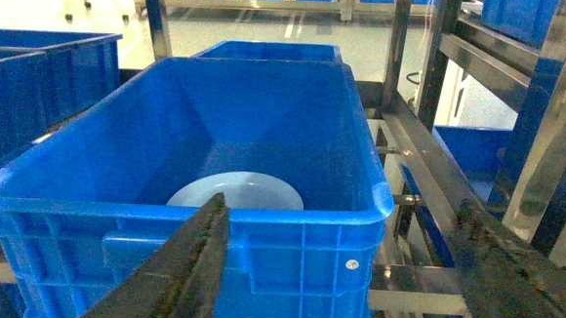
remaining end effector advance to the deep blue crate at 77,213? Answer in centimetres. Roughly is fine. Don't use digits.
Thirteen centimetres.
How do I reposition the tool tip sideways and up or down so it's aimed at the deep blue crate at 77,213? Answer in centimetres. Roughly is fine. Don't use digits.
Seventeen centimetres to the left, twelve centimetres down.
